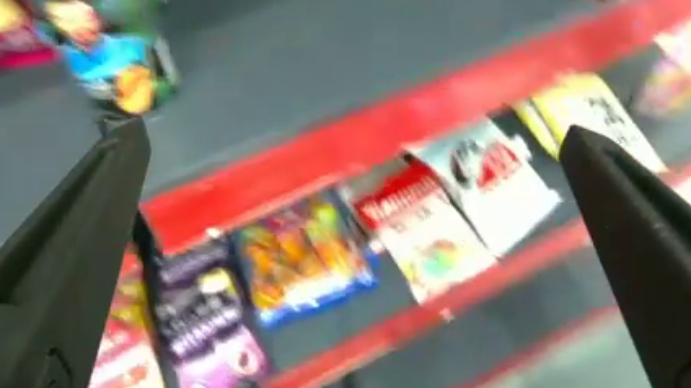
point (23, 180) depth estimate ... 0.345 m
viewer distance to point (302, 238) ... 0.734 m
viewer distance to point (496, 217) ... 0.767 m
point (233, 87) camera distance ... 0.379 m
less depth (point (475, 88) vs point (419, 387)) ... point (475, 88)
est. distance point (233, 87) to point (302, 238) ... 0.382 m
